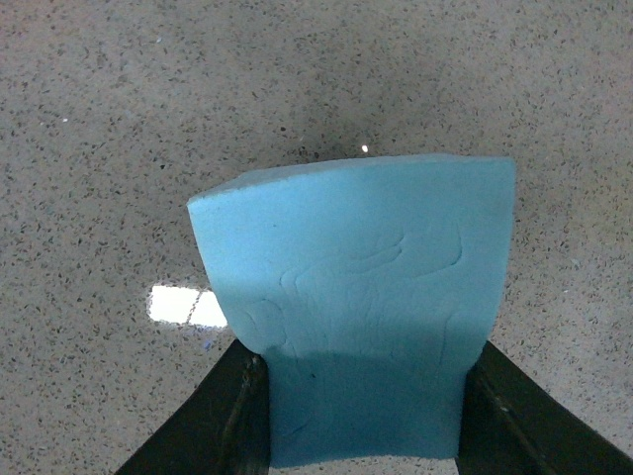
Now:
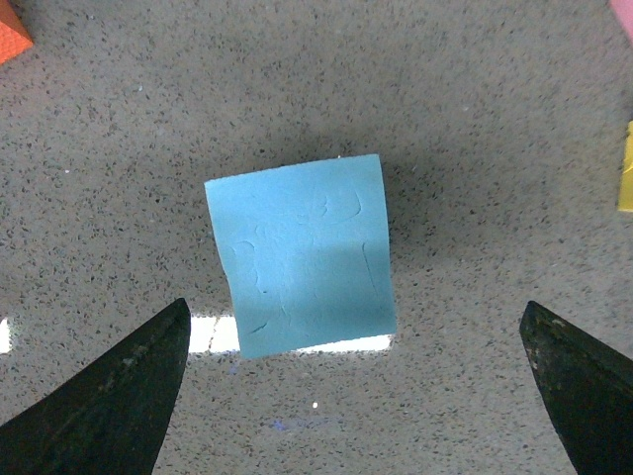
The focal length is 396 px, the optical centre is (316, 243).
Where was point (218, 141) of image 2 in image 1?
[236, 111]
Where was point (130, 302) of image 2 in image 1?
[118, 272]
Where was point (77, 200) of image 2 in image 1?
[73, 153]
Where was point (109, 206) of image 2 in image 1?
[107, 165]
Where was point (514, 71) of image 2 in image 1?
[559, 84]
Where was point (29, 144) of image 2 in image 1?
[24, 84]
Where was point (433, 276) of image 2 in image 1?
hidden
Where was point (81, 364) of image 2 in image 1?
[56, 332]
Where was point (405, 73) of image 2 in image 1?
[446, 68]
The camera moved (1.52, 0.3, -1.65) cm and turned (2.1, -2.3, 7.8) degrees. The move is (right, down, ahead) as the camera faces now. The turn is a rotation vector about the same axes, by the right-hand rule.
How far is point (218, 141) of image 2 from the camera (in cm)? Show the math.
Match in image 1: (236, 111)
Lens distortion: small
Without the rotation = (236, 111) rotated by (-2.1, 2.3, -7.8) degrees = (237, 139)
Shift in x = 237 - 218 = 19 px
Pixels from centre = 237 - 316 = -79 px
Depth = (focal length * move right - pixels from centre * move ahead) / shift = (396 * 1.52 - (-79) * (-1.65)) / 19 = (601.92 - 130.35) / 19 = 471.57 / 19 = 24.8 cm
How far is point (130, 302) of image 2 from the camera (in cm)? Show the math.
Match in image 1: (118, 272)
Lens distortion: small
Without the rotation = (118, 272) rotated by (-2.1, 2.3, -7.8) degrees = (143, 311)
Shift in x = 143 - 130 = 13 px
Pixels from centre = 143 - 316 = -173 px
Depth = (focal length * move right - pixels from centre * move ahead) / shift = (396 * 1.52 - (-173) * (-1.65)) / 13 = (601.92 - 285.45) / 13 = 316.47 / 13 = 24.3 cm
